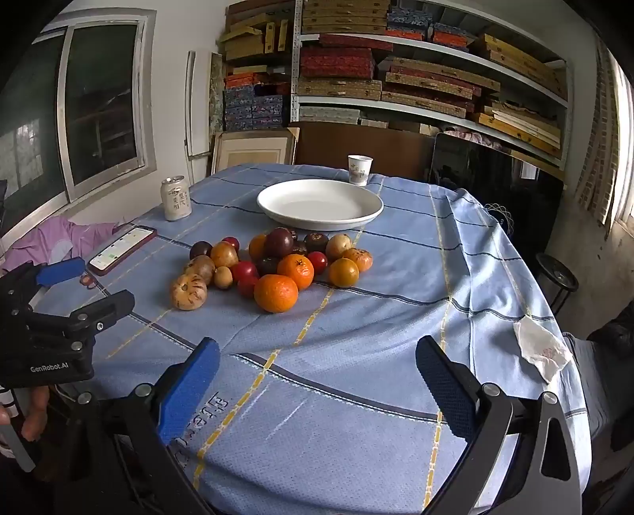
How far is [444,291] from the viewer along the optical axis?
0.309 m

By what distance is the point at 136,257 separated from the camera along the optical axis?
13.74 inches

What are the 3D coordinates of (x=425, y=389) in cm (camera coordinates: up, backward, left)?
(-10.9, -19.0, -9.8)

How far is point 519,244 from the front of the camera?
1181 mm

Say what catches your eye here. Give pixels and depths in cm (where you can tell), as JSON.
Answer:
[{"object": "crumpled tissue", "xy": [542, 351]}, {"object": "empty white plate", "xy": [319, 204], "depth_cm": 52.7}]

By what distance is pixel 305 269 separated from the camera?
29.0cm

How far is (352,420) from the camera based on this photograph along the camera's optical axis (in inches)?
6.44

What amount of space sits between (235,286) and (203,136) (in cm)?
170.6

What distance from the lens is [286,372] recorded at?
0.634 ft

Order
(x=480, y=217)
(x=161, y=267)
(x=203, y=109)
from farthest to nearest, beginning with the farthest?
1. (x=203, y=109)
2. (x=480, y=217)
3. (x=161, y=267)

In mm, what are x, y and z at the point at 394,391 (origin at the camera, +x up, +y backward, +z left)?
(-107, -188, -67)

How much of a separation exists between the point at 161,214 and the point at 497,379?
686 millimetres

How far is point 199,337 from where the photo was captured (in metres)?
0.220

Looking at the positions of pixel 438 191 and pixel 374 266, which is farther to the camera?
pixel 438 191

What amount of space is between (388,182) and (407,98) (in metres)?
0.905

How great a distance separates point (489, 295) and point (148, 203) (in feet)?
5.536

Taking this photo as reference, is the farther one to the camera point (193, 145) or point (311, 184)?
point (193, 145)

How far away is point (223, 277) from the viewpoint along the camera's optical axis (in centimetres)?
29.0
